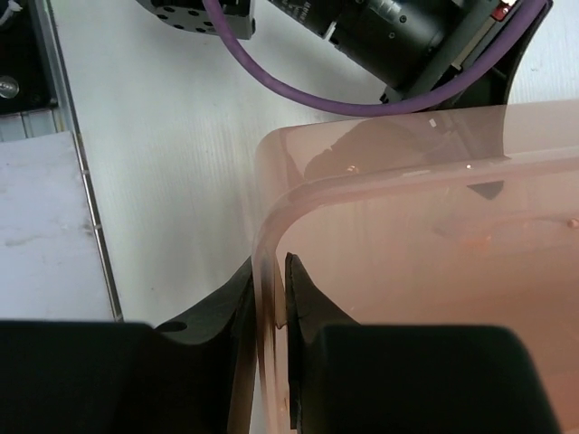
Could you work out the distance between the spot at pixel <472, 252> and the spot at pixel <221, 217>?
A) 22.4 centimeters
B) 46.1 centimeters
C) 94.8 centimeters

A

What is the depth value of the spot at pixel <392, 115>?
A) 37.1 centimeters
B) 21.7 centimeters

B

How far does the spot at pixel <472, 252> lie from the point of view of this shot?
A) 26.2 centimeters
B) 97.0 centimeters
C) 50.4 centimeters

A

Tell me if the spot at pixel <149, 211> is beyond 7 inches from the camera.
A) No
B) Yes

B

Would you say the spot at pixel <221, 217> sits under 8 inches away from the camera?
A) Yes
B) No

B

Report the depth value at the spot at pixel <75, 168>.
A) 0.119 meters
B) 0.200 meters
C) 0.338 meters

C

